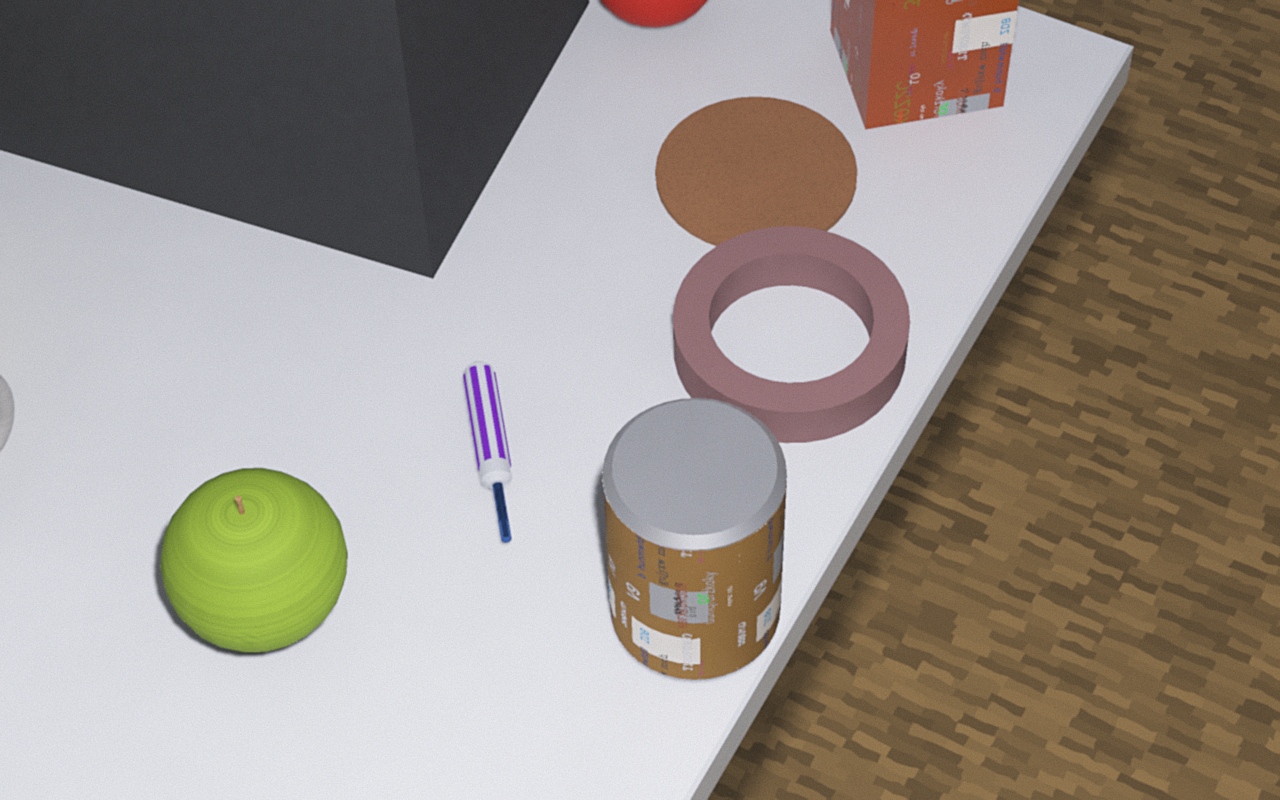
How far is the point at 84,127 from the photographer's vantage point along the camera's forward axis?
3.950ft

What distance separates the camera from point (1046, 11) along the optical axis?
8.404ft

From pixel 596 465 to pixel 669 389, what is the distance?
0.178 feet

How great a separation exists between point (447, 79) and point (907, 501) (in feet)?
3.751

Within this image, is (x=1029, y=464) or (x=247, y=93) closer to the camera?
(x=247, y=93)

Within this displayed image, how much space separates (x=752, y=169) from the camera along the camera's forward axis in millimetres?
1225

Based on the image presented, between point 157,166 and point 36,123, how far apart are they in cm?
6.6

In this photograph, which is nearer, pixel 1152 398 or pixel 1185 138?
pixel 1152 398

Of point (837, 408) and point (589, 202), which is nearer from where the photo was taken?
point (837, 408)

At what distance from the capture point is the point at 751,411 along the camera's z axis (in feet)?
3.664

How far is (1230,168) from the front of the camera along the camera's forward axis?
2428mm

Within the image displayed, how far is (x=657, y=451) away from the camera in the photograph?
99.4 cm

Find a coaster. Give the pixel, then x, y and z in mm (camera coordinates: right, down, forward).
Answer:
[755, 169], at (57, -114, 1225)

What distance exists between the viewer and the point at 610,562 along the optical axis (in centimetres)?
102.4

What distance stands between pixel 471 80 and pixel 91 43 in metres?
0.176

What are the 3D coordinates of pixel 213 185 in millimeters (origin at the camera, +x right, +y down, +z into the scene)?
(-207, -104, 1201)

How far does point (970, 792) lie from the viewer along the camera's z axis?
2.030 meters

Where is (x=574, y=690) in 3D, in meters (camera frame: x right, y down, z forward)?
(-0.028, 0.124, 1.056)
